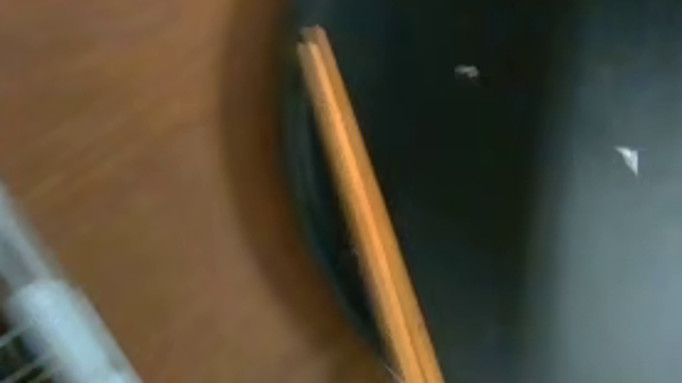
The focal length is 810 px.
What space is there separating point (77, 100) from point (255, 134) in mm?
85

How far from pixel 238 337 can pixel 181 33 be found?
0.150 m

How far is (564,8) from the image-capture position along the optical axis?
0.461 m

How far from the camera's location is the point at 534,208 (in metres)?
0.430

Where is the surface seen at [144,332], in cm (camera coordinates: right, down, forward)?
(-8.9, 6.4, 36.3)

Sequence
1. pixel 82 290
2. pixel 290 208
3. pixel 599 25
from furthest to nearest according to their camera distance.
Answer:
pixel 599 25 > pixel 290 208 > pixel 82 290

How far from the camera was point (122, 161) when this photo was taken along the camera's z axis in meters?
0.375

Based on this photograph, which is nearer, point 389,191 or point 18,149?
point 18,149

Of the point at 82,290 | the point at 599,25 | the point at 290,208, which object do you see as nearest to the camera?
the point at 82,290

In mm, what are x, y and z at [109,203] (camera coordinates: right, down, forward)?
(-106, 6, 369)

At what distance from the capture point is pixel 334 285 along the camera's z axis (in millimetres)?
381

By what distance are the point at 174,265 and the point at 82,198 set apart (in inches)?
2.02

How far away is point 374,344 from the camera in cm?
38.4

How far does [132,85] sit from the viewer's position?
38.3 centimetres

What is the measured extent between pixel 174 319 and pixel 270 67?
0.133 metres

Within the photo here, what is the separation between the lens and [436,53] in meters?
0.429

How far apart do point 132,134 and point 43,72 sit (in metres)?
0.049

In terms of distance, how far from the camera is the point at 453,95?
1.402ft

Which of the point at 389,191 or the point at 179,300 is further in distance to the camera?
the point at 389,191

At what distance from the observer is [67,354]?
0.255 metres

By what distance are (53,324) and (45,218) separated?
0.116 metres

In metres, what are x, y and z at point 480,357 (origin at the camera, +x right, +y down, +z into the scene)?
(0.071, 0.084, 0.405)

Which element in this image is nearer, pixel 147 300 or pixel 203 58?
pixel 147 300
